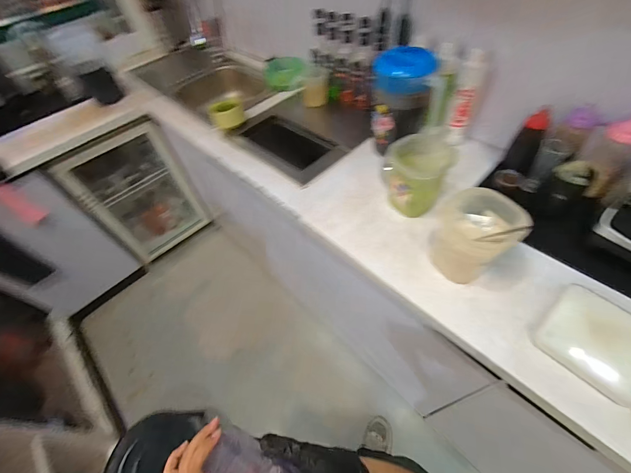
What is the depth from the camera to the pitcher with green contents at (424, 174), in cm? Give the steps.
Edge pixels: (420, 132), (420, 216)
Actual span across the view ≈ 20.9 cm
Span in the image = 216 − 132 = 84 px
Focal length ≈ 290 px
Distance from the camera = focal length × actual span / span in the image = 290 × 20.9 / 84 = 72.2 cm
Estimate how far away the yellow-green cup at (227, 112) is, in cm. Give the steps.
Edge pixels: (210, 119), (243, 110)
Actual span across the view ≈ 13.4 cm
Span in the image = √((243 − 210)² + (119 − 110)²) = 34 px
Distance from the camera = focal length × actual span / span in the image = 290 × 13.4 / 34 = 114.3 cm
